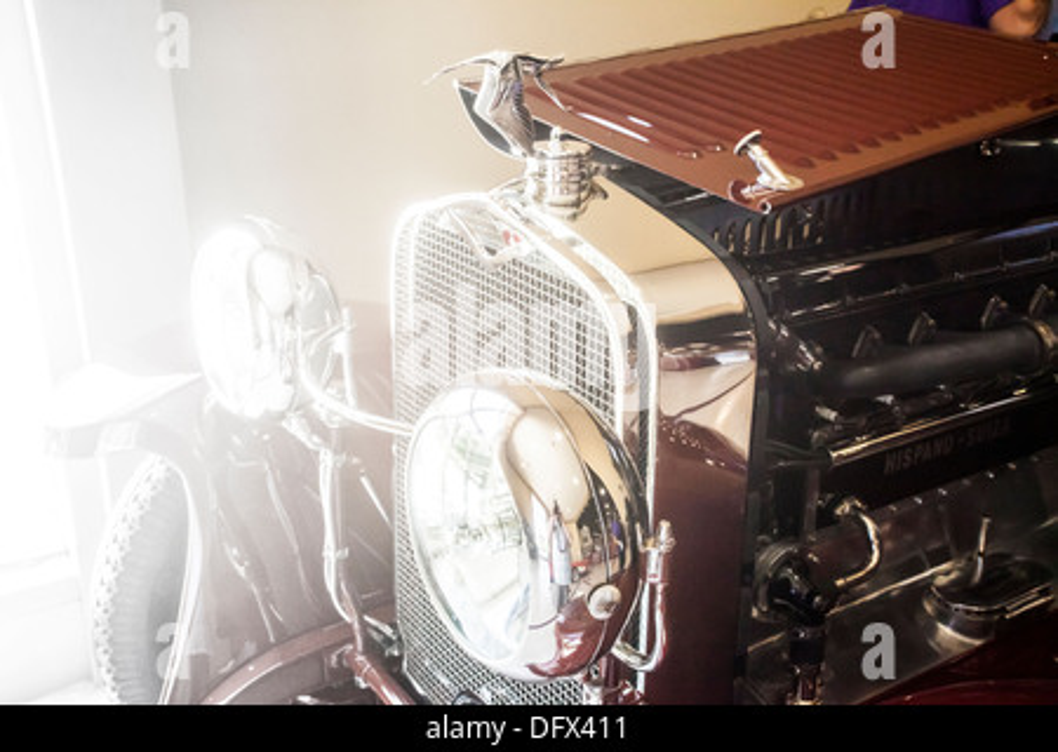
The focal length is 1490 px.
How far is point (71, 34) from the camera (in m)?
2.26
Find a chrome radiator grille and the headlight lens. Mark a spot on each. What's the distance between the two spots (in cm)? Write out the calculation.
Chrome radiator grille: pixel (464, 334), depth ≈ 180.4 cm
Headlight lens: pixel (523, 525), depth ≈ 137.1 cm
Gap across the image ≈ 20.0 cm
Depth gap = 180.4 − 137.1 = 43.3 cm
Straight-line distance = √(gap across the image² + depth gap²) = √(20.0² + 43.3²) = 47.7 cm
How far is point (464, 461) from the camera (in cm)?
147.6
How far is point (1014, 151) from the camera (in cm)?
199.4
